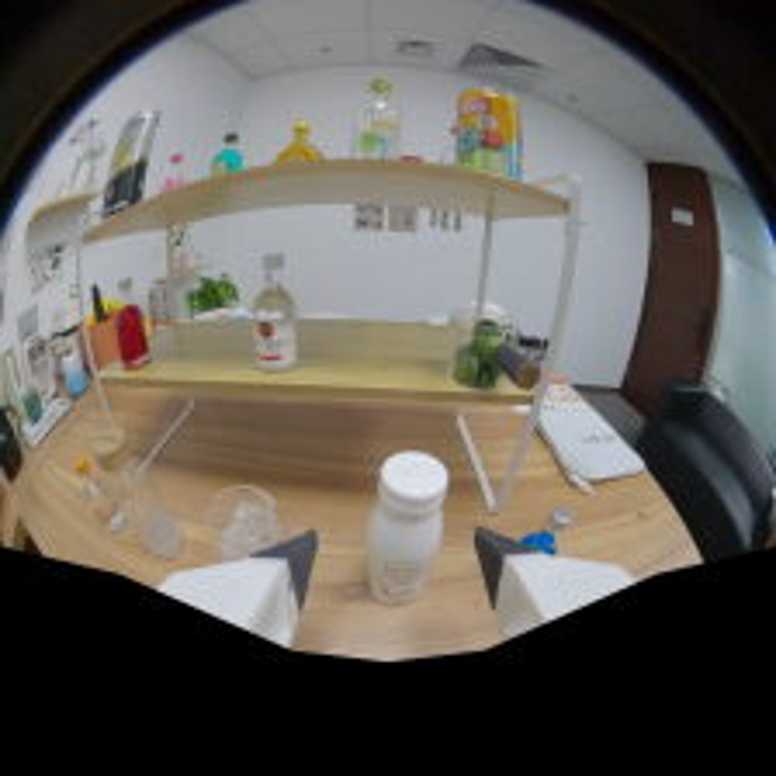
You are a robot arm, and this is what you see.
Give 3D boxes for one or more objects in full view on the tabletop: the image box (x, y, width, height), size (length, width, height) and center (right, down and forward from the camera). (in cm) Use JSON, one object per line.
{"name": "white plastic bottle", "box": [367, 450, 80, 156], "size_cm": [4.4, 3.9, 15.4], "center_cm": [0.7, 11.9, 19.4]}

